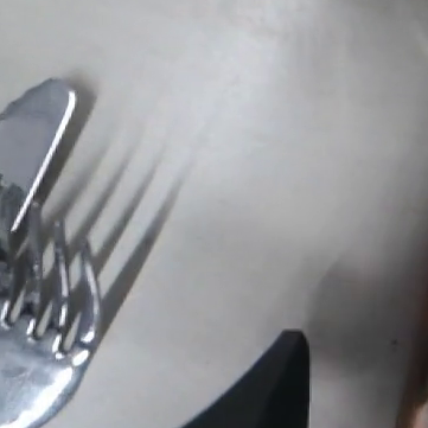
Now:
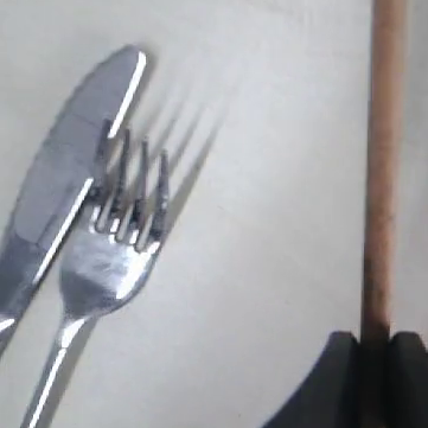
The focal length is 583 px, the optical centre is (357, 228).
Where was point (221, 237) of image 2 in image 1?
[179, 337]
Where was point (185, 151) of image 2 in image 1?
[132, 218]
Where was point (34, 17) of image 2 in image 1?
out of view
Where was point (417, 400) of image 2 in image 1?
on the gripper
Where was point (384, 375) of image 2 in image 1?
on the gripper
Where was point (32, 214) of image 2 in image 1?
out of view
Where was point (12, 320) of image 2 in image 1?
out of view
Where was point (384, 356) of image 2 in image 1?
on the gripper
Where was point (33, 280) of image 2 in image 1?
out of view
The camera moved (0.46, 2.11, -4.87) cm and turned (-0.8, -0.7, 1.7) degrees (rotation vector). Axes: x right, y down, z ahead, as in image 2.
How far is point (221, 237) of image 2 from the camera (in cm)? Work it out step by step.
Same point in image 1: (179, 337)
Lens distortion: small
Without the rotation = (179, 337) rotated by (0.8, 0.7, -1.7) degrees = (190, 333)
Parallax in y = 333 - 237 = 96 px
Pixels from centre = 333 - 228 = 105 px
Depth = (focal length * move down - pixels from centre * move ahead) / parallax = (583 * 2.11 - 105 * (-4.87)) / 96 = (1230.13 - (-511.35)) / 96 = 1741.48 / 96 = 18.1 cm
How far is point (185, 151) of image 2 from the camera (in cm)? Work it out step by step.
Same point in image 1: (132, 218)
Lens distortion: small
Without the rotation = (132, 218) rotated by (0.8, 0.7, -1.7) degrees = (140, 216)
Parallax in y = 216 - 151 = 65 px
Pixels from centre = 216 - 228 = -12 px
Depth = (focal length * move down - pixels from centre * move ahead) / parallax = (583 * 2.11 - (-12) * (-4.87)) / 65 = (1230.13 - 58.44) / 65 = 1171.69 / 65 = 18.0 cm
